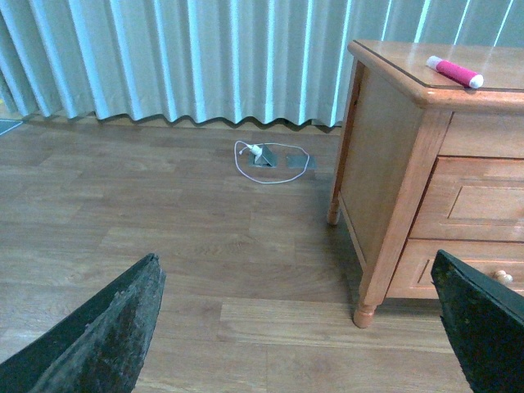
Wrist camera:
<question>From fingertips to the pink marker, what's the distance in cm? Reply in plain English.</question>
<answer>The pink marker lies roughly 41.9cm from the fingertips.</answer>
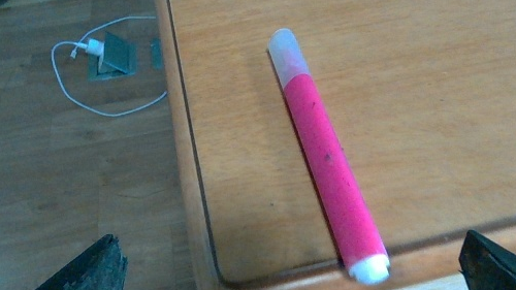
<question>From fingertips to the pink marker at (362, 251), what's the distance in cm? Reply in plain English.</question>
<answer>The pink marker lies roughly 5.6cm from the fingertips.</answer>
